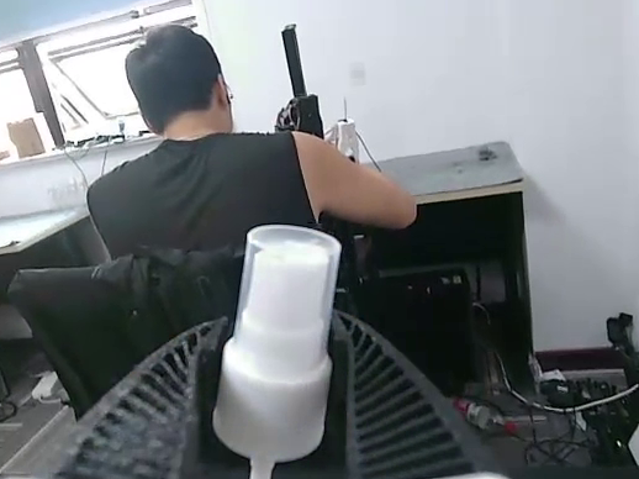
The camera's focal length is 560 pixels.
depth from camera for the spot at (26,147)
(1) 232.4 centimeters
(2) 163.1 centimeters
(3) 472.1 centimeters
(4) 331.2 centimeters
(1)
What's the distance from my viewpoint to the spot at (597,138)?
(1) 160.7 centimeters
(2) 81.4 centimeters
(1)
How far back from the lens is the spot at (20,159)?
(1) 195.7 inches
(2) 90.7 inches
(2)
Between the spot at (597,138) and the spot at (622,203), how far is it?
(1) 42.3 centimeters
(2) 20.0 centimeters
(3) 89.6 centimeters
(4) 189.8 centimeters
(2)
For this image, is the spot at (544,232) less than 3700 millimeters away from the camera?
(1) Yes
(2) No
(1)
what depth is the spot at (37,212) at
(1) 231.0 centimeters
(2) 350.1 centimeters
(1)
